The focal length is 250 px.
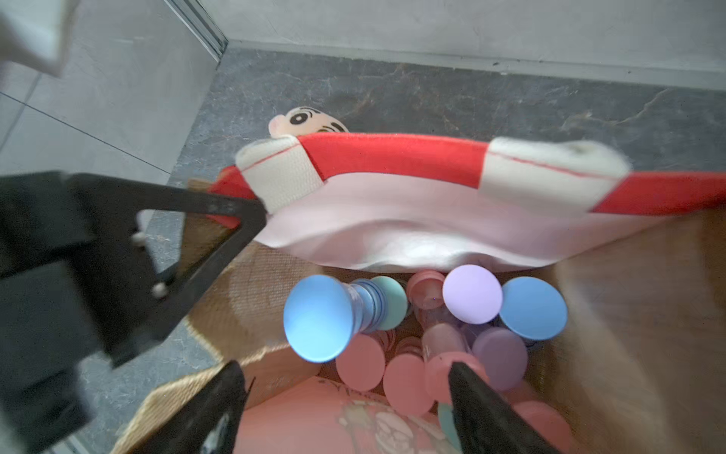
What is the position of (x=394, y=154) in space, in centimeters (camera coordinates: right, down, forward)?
(2.0, -3.2, 12.0)

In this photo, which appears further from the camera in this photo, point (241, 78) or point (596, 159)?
point (241, 78)

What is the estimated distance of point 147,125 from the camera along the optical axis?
1.566 feet

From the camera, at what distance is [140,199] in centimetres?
9.8

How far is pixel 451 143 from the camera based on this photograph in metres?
0.109

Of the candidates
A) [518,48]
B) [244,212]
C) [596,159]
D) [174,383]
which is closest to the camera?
[596,159]

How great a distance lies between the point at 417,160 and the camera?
0.119m

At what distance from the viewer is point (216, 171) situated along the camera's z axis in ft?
1.492

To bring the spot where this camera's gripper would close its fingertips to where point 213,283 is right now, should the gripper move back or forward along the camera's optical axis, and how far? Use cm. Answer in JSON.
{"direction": "forward", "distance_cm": 4.5}

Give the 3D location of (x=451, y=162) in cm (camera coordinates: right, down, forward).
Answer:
(4.5, -2.7, 11.5)

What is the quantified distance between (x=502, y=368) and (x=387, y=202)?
147mm

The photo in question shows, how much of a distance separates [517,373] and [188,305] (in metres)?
0.220

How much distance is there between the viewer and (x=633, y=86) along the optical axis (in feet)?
0.979

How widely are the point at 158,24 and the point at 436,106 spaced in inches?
19.82

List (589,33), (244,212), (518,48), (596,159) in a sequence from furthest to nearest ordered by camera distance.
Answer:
(518,48) → (589,33) → (244,212) → (596,159)

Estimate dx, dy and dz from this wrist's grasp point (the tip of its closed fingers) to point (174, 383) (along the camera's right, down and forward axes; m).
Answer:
(-0.079, 0.014, 0.018)

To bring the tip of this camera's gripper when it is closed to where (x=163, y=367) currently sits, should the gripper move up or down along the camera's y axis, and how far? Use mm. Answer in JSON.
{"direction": "down", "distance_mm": 153}

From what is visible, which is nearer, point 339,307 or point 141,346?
point 141,346

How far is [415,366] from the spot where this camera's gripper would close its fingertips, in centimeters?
12.8

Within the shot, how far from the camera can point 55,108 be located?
0.377m

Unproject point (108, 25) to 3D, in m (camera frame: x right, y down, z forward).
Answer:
(-0.383, -0.297, 0.400)

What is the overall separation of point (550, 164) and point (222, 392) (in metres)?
0.137

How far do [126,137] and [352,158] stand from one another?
0.535 meters

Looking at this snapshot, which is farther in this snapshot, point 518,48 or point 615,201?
point 518,48

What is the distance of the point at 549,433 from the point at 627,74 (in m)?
0.374

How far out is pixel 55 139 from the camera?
1.268 ft

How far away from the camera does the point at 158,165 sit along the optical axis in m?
0.509
